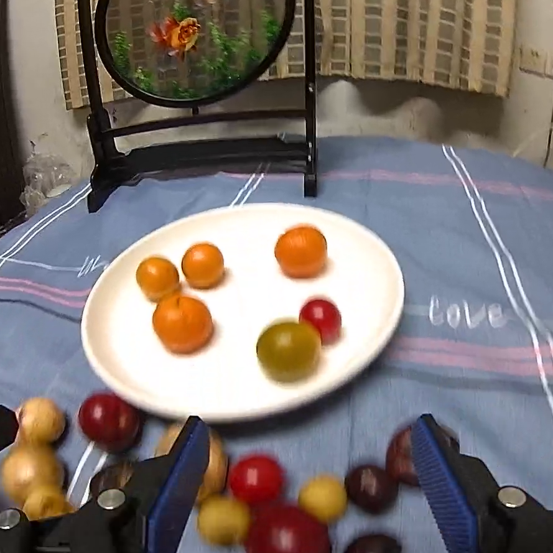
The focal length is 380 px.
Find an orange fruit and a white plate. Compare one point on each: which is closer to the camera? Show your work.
Orange fruit: at (302, 249), depth ≈ 31.1 cm
White plate: at (219, 384), depth ≈ 24.8 cm
Compare the depths: 24.8 < 31.1
Answer: white plate
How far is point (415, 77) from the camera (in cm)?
86.7
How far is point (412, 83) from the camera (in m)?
0.926
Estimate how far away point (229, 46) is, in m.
0.413
